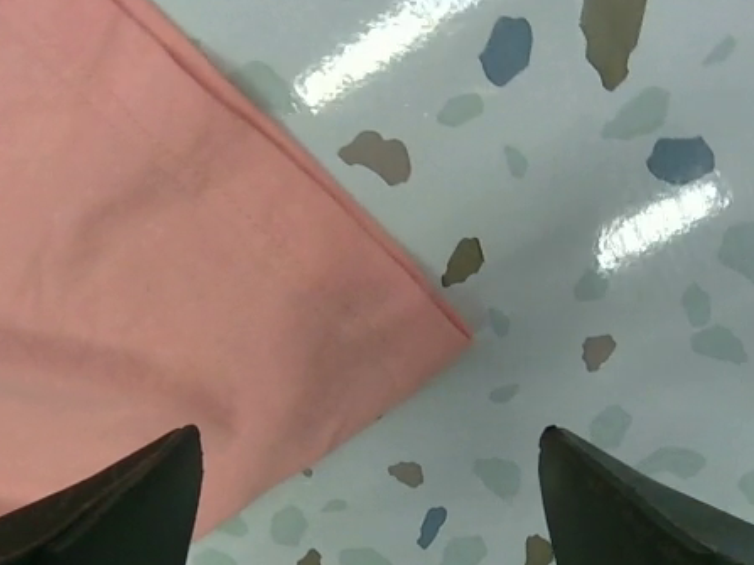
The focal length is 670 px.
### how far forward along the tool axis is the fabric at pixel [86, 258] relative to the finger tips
6.8 cm

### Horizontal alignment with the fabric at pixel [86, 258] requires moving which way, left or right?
left

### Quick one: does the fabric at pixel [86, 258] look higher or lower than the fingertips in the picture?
higher

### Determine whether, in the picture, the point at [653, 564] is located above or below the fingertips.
below

